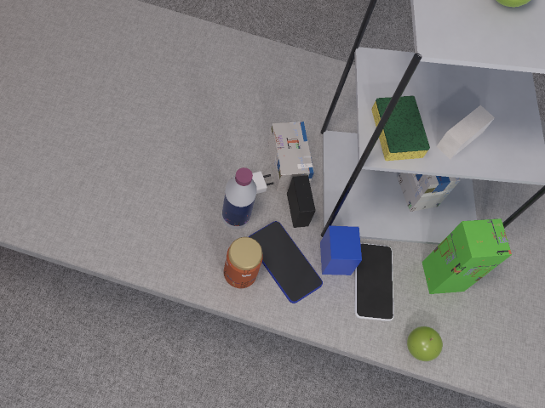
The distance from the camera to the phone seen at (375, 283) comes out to 1.3 m.
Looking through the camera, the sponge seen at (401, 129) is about 1.0 m away.
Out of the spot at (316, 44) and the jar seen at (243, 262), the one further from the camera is the spot at (316, 44).
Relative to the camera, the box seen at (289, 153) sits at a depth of 1.3 m.
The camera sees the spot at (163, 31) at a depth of 1.5 m.
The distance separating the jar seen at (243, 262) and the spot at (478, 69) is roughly 0.5 m.
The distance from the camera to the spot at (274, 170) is 1.3 m.
